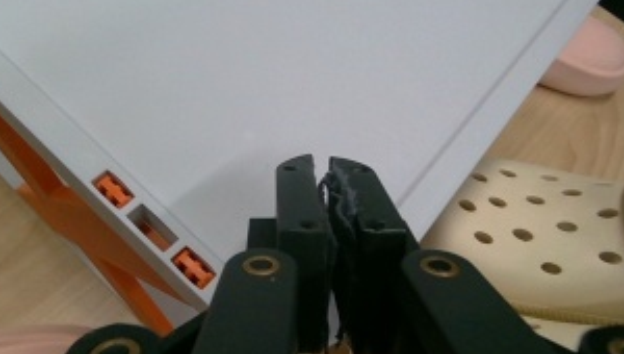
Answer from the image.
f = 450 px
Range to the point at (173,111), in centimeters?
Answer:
11.7
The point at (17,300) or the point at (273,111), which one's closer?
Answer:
point at (273,111)
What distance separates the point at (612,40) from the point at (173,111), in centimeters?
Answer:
44.9
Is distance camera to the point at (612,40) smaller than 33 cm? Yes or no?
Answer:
No.
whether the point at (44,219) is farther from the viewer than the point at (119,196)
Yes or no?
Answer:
Yes.
